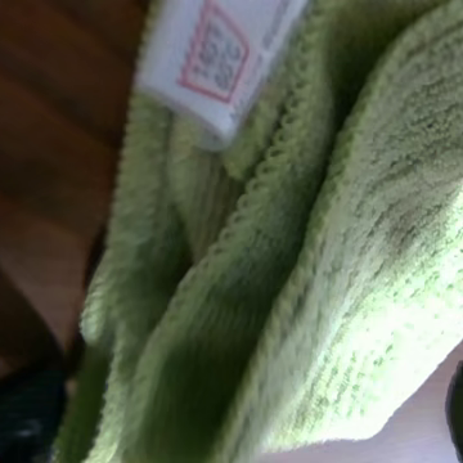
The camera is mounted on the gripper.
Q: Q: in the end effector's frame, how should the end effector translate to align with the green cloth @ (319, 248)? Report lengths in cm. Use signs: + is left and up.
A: [-1.3, 3.8]
